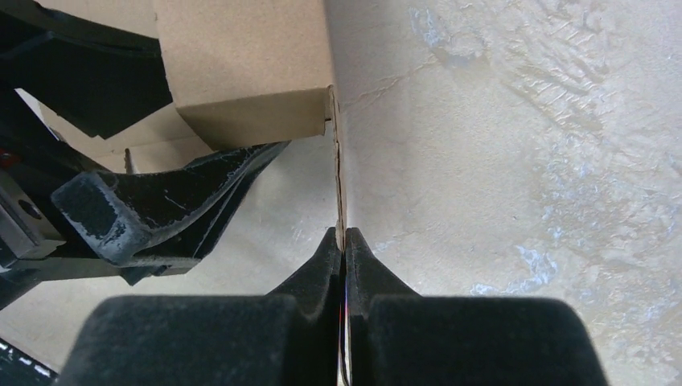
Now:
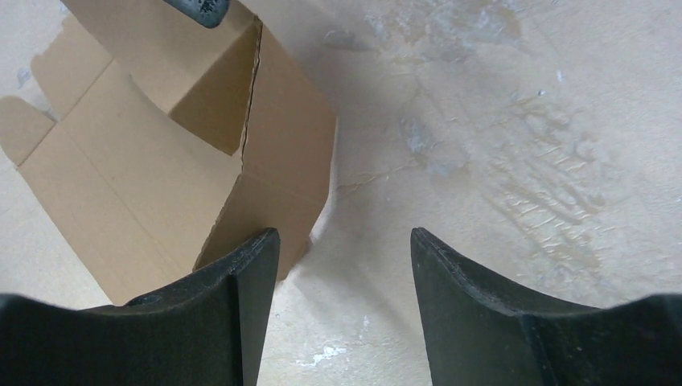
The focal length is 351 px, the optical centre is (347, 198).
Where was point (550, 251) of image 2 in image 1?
[562, 123]
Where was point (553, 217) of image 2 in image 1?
[565, 92]
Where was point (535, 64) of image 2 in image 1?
out of view
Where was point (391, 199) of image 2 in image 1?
[416, 100]
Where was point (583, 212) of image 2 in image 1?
[590, 83]
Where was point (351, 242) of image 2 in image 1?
[384, 148]
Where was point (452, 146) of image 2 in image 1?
[469, 36]
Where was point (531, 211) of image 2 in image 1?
[545, 90]
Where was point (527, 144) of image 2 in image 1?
[540, 23]
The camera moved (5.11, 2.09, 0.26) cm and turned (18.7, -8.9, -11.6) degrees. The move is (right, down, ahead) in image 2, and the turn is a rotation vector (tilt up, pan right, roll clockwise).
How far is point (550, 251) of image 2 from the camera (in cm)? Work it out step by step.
In image 1: (562, 123)
Lens distortion: small
Corrected for the turn = (562, 123) rotated by (-18.7, 8.9, 11.6) degrees = (647, 293)
Disparity in x = 647 − 550 = 97 px
Pixels from centre = 647 − 347 = 300 px
Depth = (focal length × move right − pixels from centre × move ahead) ÷ disparity = (351 × 5.11 − 300 × 0.26) ÷ 97 = (1793.61 − 78) ÷ 97 = 1715.61 ÷ 97 = 17.7 cm
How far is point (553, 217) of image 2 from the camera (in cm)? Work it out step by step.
In image 1: (565, 92)
Lens distortion: small
Corrected for the turn = (565, 92) rotated by (-18.7, 8.9, 11.6) degrees = (649, 259)
Disparity in x = 649 − 553 = 96 px
Pixels from centre = 649 − 347 = 302 px
Depth = (focal length × move right − pixels from centre × move ahead) ÷ disparity = (351 × 5.11 − 302 × 0.26) ÷ 96 = (1793.61 − 78.52) ÷ 96 = 1715.09 ÷ 96 = 17.9 cm
